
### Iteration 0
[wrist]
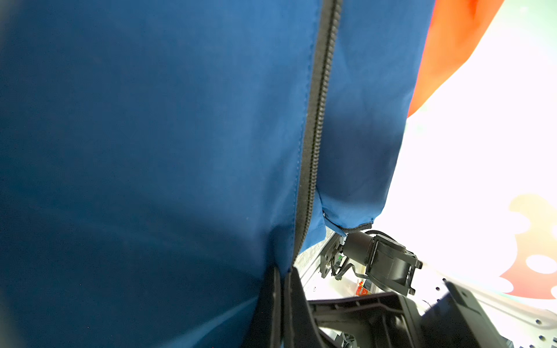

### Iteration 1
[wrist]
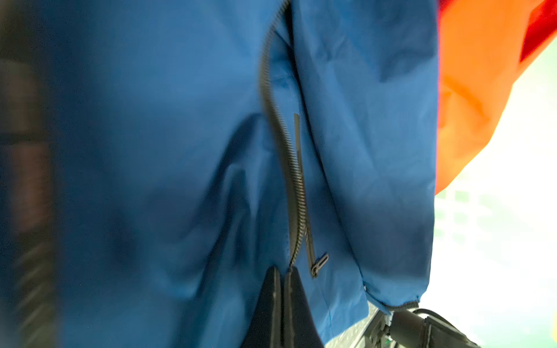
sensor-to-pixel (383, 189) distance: 8.4 inches.
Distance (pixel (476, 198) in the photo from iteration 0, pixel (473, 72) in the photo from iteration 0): 12.2 inches.
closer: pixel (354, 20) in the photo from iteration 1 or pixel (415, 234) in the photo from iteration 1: Pixel (354, 20) in the photo from iteration 1.
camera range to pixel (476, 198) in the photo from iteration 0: 20.9 inches.
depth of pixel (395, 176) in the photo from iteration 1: 8.0 inches.
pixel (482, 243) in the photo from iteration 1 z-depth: 21.1 inches.
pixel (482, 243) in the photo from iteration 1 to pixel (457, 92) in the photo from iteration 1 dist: 20.5 inches.
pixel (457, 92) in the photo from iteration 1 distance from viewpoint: 9.8 inches.
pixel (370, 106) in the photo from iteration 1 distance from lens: 6.6 inches.
